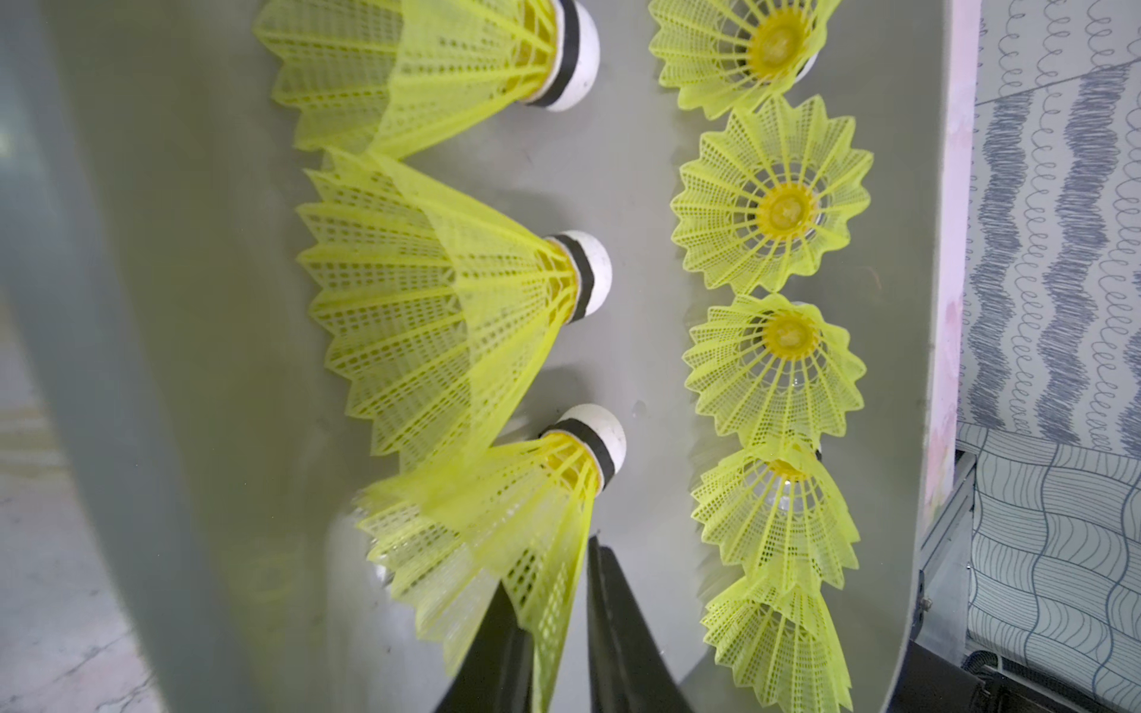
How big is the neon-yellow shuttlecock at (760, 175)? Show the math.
True size ≈ 6.1 cm
Edge pixels: (731, 115), (809, 274)
Apparent size = √((809 − 731)² + (274 − 115)²) = 177 px
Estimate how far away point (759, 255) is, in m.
0.17
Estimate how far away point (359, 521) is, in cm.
10.9
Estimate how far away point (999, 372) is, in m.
0.47
